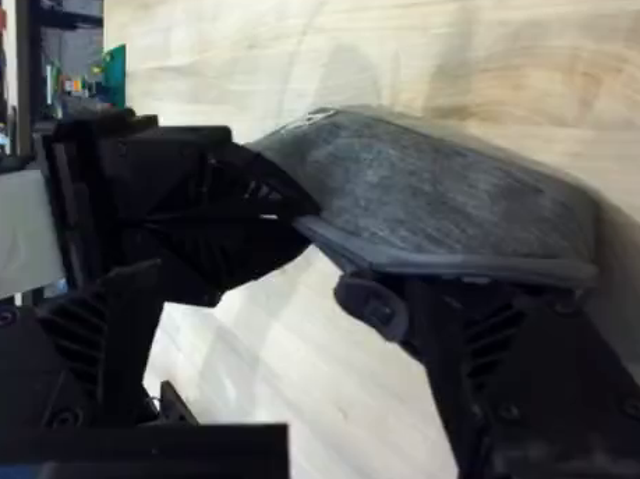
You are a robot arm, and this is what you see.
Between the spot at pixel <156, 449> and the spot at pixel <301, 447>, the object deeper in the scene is the spot at pixel <301, 447>.
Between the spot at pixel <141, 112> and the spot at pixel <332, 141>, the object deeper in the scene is the spot at pixel <141, 112>.
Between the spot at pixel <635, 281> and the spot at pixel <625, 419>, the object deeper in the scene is the spot at pixel <635, 281>.
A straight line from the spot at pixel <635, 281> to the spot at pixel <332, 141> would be 14.7 cm long.
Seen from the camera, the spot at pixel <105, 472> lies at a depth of 9.1 cm.
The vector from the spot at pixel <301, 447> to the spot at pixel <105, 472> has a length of 35.5 cm.
